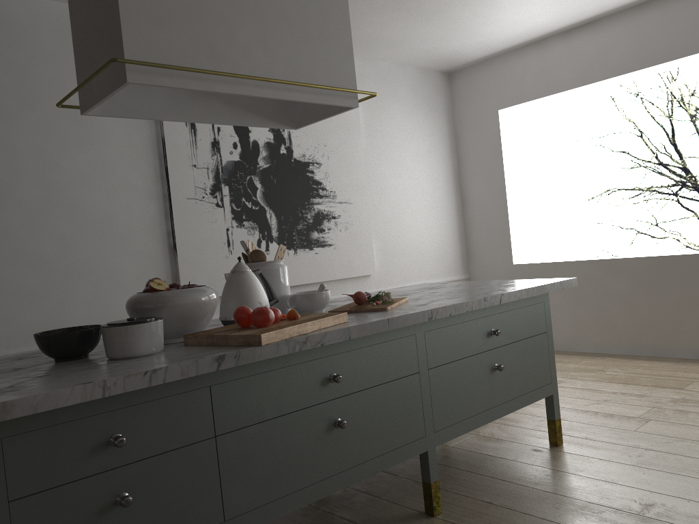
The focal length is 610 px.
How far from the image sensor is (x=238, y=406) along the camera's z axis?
1.59m

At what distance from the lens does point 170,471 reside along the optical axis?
4.80ft

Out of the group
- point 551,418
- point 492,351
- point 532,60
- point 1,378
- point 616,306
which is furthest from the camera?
point 532,60

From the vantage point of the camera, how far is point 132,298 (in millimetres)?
1767

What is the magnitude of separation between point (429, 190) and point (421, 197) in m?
0.12

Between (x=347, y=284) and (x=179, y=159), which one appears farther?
(x=347, y=284)

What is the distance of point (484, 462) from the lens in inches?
99.7

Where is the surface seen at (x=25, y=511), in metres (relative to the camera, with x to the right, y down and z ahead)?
(-0.67, 0.52, 1.25)

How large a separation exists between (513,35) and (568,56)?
1.43 ft

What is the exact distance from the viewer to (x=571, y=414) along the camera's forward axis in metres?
3.06

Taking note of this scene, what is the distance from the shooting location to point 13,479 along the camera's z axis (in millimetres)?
1240

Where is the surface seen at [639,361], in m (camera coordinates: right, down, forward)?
(1.93, 0.67, 4.04)

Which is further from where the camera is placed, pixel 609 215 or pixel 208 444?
pixel 609 215

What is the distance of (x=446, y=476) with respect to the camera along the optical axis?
242cm

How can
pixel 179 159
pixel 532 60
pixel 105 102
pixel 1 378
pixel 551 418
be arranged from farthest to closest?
1. pixel 532 60
2. pixel 179 159
3. pixel 551 418
4. pixel 105 102
5. pixel 1 378

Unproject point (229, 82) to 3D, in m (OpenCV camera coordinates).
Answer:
(-0.38, -0.58, 1.94)

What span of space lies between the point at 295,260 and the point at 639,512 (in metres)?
2.55

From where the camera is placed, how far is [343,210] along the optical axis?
4.30m

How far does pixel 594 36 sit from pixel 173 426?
13.3ft

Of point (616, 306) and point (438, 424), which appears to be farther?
point (616, 306)

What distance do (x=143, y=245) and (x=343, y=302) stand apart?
140 cm

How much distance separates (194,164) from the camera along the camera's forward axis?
3549 mm

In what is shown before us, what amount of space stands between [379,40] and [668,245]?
2.56 metres
